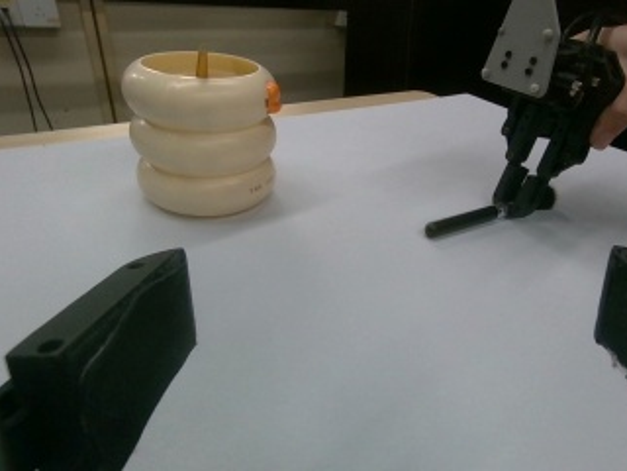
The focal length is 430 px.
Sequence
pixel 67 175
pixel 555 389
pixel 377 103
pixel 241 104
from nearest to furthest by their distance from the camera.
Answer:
pixel 555 389, pixel 241 104, pixel 67 175, pixel 377 103

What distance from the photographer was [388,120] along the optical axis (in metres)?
0.548

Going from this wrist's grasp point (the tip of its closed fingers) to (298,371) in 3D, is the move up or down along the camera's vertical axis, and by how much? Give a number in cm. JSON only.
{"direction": "down", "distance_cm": 6.0}

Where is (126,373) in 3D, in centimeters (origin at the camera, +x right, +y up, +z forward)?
(-3.1, -2.3, 7.3)

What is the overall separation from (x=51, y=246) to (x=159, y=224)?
6.5 centimetres

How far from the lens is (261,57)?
1.699m

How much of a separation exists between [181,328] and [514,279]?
254mm

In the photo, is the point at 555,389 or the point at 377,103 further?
the point at 377,103

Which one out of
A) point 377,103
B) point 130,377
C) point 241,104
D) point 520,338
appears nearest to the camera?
point 130,377

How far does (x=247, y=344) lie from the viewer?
0.223m

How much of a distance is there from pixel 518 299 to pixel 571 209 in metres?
0.169

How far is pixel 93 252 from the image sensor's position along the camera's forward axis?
0.280 m

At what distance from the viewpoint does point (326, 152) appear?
44.4 cm

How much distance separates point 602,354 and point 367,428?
0.148 metres

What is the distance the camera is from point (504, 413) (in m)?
0.195

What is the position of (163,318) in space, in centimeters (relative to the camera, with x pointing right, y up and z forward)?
(-2.8, -1.6, 8.3)

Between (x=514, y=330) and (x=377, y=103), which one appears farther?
(x=377, y=103)

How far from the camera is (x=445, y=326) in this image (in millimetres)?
241

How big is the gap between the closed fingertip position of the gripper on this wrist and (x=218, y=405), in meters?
0.123

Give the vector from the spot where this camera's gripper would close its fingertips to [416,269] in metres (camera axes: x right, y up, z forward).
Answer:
(0.051, -0.016, 0.173)

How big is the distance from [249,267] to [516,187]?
0.764ft

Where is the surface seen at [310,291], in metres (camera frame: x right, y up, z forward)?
(-0.001, -0.034, 0.260)

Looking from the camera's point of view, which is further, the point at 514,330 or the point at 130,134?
the point at 130,134

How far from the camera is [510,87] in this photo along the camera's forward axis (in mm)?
292

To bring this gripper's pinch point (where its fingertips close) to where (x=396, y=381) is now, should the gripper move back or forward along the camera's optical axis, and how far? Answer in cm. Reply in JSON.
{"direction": "forward", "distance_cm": 9.5}

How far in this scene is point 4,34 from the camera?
1.188m

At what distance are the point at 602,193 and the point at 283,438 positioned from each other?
40.4cm
